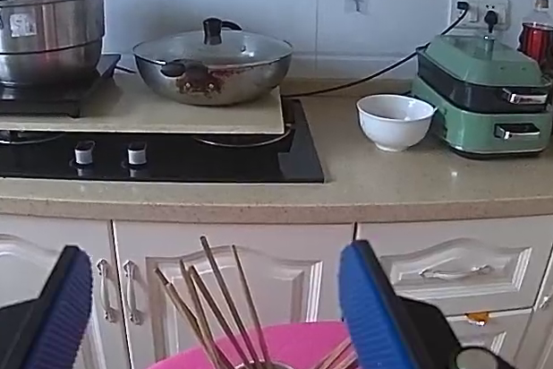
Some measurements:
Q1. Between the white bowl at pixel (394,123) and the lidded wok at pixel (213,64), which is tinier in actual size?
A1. the white bowl

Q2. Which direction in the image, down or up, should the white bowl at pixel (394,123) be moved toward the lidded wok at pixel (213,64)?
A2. up

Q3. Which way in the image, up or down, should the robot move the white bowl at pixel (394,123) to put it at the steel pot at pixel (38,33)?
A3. up

